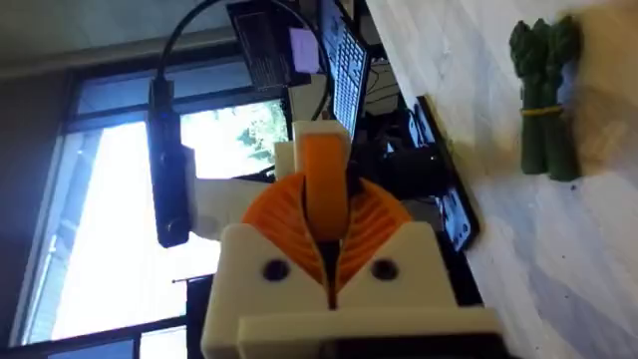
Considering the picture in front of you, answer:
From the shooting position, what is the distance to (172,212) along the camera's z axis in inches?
12.47

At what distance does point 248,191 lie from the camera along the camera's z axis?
32.0 cm

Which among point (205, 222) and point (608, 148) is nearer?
point (608, 148)

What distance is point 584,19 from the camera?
208 millimetres

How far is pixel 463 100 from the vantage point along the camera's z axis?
378 millimetres

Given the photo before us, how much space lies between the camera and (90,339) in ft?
7.375

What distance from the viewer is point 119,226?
2656 millimetres

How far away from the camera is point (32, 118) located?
8.751ft

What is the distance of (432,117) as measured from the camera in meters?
0.468

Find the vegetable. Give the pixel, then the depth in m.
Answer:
(543, 100), 0.227 m

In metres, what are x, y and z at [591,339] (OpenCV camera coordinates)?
(0.179, 0.110, 0.243)

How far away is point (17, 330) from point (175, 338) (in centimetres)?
91.5

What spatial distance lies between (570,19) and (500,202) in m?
0.169

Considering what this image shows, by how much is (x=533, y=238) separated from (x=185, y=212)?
29.2 centimetres

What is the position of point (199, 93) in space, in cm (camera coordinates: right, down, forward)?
(-100.1, -66.0, 295.9)

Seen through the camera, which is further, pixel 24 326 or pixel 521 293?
pixel 24 326

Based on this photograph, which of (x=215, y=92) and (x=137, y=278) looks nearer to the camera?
(x=137, y=278)

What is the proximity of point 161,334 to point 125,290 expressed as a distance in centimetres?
49.2
